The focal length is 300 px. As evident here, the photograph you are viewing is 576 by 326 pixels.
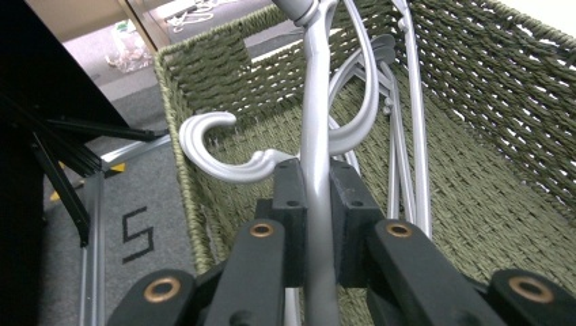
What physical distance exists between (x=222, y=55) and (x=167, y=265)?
32.65 inches

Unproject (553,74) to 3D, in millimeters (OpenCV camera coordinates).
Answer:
(177, -59, 194)

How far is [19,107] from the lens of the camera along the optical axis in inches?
35.85

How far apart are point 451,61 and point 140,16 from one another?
1454 millimetres

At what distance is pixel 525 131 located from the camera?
0.756ft

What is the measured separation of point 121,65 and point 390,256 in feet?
6.413

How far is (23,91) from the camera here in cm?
93.7

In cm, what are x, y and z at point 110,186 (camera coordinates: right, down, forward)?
(-69.5, 9.6, 115.6)

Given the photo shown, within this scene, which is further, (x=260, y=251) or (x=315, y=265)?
(x=315, y=265)

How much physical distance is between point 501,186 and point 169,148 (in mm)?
1183

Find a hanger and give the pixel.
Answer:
(313, 136)

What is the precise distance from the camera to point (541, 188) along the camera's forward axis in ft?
0.775

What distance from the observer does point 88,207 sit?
1090 millimetres

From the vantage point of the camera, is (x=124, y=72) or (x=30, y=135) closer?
(x=30, y=135)

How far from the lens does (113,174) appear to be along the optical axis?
119.0 centimetres

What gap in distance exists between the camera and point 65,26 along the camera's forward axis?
1.226 meters

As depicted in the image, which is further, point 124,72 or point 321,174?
point 124,72

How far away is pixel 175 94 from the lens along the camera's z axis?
0.263 m
